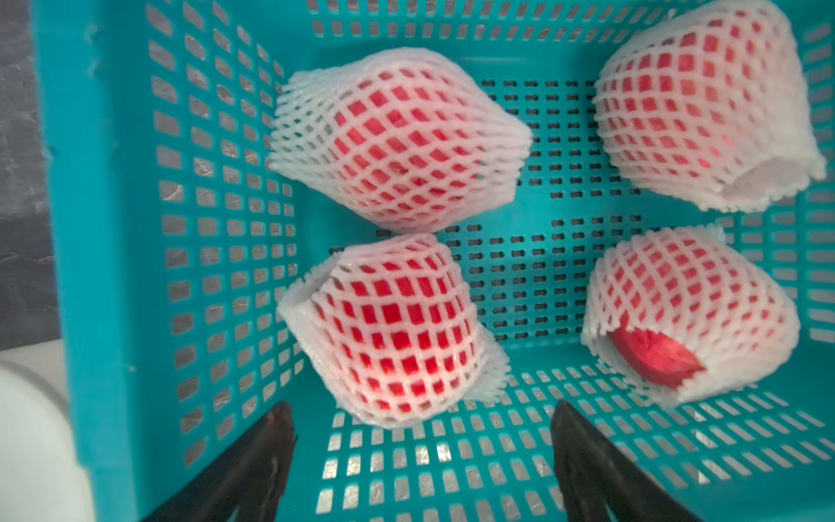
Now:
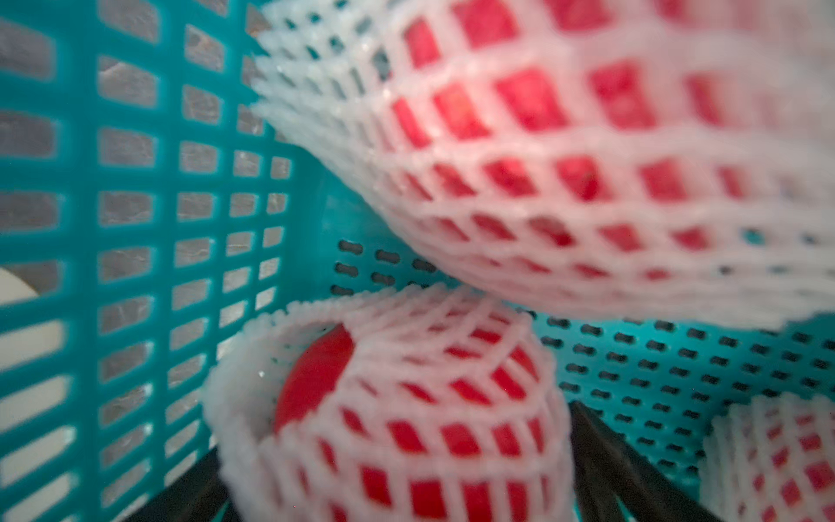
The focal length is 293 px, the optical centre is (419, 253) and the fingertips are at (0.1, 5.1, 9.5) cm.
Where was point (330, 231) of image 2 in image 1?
[320, 245]
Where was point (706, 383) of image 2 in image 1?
[577, 264]
